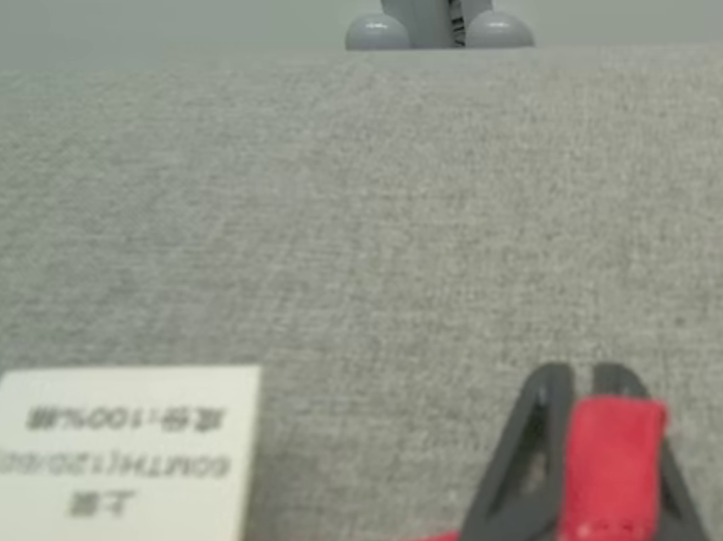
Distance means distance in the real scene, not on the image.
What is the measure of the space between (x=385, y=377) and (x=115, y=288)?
0.05 metres

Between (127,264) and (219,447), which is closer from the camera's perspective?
(219,447)

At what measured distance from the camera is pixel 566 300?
4.47 inches

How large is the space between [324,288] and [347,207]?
2.1cm

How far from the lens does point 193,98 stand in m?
0.19

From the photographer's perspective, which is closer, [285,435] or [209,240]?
[285,435]

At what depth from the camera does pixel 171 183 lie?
160mm

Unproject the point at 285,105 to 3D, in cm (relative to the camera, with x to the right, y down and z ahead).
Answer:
(-1.4, -3.3, 17.9)

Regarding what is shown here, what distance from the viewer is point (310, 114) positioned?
0.17 m

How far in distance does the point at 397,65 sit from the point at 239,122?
0.117ft

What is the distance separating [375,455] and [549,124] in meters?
0.08

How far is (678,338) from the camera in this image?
0.338 ft

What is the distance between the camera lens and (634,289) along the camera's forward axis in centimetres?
11.2

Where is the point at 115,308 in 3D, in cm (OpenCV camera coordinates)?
(-3.4, 0.6, 13.3)

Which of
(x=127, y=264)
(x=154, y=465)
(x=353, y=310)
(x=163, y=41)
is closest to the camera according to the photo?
(x=154, y=465)

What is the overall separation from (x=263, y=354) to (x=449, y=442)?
31 mm

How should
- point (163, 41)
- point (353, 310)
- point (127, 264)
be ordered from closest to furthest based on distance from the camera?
1. point (353, 310)
2. point (127, 264)
3. point (163, 41)

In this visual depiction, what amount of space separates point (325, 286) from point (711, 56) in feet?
0.33

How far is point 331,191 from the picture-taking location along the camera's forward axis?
0.485ft

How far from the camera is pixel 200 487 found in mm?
87

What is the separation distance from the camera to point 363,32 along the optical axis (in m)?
0.50

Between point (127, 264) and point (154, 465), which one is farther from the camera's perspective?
point (127, 264)

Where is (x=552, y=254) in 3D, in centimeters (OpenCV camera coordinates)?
(2.8, -0.3, 12.2)
